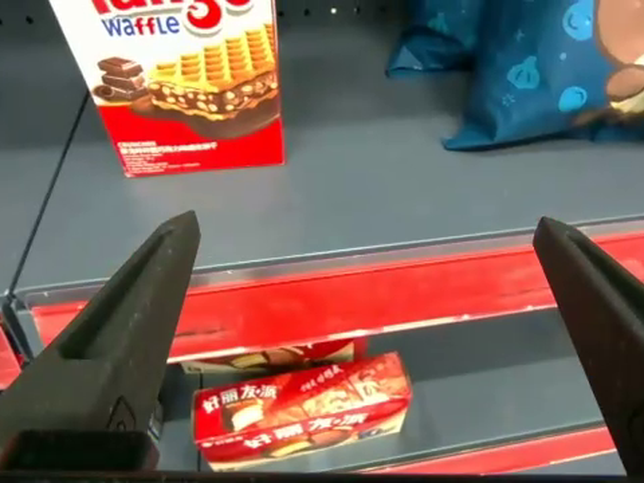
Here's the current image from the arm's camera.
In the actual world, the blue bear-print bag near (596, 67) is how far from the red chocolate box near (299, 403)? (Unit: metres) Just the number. 0.408
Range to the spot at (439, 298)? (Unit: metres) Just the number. 0.235
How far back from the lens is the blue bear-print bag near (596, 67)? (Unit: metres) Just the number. 0.237
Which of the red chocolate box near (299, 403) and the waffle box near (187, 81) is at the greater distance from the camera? red chocolate box
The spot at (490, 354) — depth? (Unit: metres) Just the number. 0.623
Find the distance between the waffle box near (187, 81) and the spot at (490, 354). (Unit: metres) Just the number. 0.556
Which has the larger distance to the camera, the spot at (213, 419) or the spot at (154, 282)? spot at (213, 419)
